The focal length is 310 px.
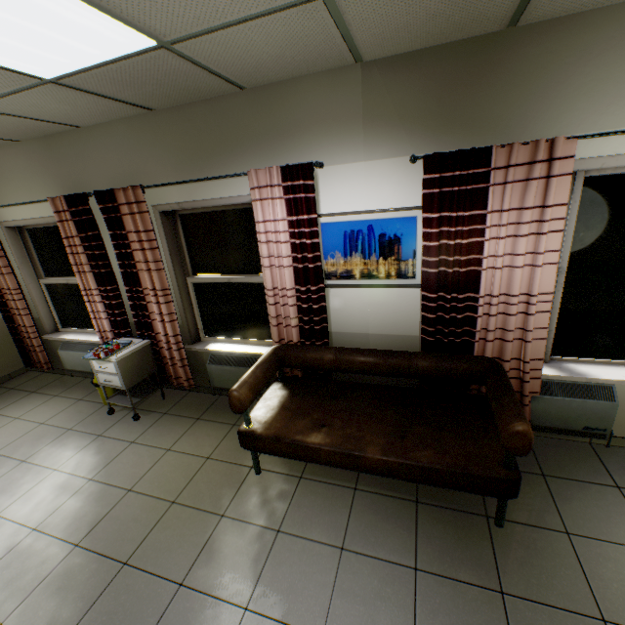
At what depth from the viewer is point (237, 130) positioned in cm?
289

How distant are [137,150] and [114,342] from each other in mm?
2138

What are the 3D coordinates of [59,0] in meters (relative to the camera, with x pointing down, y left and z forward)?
(-1.39, 1.13, 1.39)

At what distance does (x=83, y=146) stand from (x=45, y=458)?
3.43m

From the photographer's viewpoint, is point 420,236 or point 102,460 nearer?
point 420,236

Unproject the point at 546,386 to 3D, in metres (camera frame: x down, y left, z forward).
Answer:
(0.66, -2.10, 2.80)

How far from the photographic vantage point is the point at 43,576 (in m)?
2.24

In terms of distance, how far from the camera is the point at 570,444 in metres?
2.90

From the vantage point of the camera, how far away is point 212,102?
2.87 m

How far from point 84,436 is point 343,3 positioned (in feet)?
15.2

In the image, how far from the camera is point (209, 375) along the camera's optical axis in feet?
13.0

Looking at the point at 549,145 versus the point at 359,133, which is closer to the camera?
the point at 549,145

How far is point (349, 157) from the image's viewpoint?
8.80 feet

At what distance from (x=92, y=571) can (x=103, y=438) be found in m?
1.62

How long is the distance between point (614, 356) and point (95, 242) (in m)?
5.46

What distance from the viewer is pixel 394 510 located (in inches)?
97.0

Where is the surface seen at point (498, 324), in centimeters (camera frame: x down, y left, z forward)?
(10, -159, 267)

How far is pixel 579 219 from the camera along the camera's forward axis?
97.8 inches

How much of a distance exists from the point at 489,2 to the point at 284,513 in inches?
144

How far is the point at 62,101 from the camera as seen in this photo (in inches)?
101

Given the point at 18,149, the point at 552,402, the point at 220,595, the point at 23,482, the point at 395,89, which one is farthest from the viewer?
the point at 18,149

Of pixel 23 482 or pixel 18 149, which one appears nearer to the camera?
pixel 23 482

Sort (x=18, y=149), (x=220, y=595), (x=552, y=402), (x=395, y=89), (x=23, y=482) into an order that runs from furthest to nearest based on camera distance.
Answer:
(x=18, y=149) → (x=23, y=482) → (x=552, y=402) → (x=395, y=89) → (x=220, y=595)
